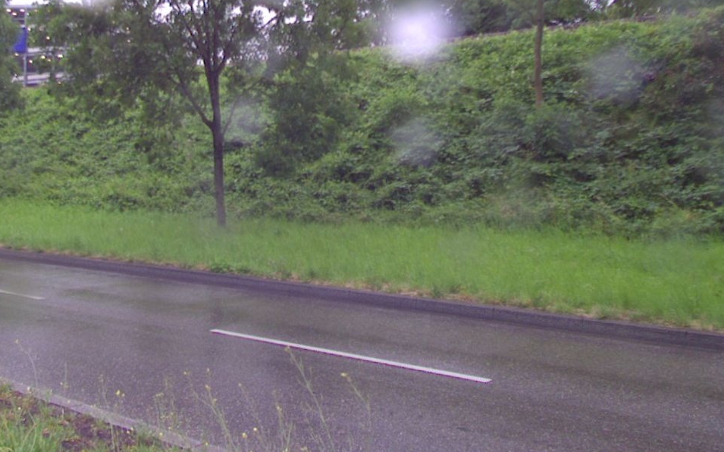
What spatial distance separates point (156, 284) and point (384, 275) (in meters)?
3.97

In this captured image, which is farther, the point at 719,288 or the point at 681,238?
the point at 681,238

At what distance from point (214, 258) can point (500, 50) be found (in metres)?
16.3

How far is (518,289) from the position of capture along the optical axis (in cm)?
1031

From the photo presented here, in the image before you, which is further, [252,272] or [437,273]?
[252,272]

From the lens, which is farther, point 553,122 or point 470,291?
point 553,122

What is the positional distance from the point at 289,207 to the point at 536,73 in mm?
8279

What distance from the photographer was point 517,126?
21.2m

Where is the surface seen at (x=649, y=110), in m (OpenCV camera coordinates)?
(6.81, -2.79, 19.83)

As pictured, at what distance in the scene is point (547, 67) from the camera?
2326cm

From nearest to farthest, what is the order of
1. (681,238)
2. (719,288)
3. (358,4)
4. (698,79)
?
(719,288)
(681,238)
(358,4)
(698,79)

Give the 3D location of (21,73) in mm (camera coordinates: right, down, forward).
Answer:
(-12067, -5204, 25016)

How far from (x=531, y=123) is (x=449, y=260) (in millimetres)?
8278

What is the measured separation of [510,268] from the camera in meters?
11.0

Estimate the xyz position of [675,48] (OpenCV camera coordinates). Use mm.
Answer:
(7895, -4485, 20995)

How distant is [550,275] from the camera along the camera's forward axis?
35.9 feet

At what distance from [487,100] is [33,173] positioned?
17.8 metres

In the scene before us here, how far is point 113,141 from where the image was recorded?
95.0 feet

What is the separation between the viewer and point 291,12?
1404cm

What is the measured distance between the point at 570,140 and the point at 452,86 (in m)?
5.49

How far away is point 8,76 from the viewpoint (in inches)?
1078

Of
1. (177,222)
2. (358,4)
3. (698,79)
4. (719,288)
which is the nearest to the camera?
(719,288)

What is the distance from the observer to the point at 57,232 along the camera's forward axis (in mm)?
17918
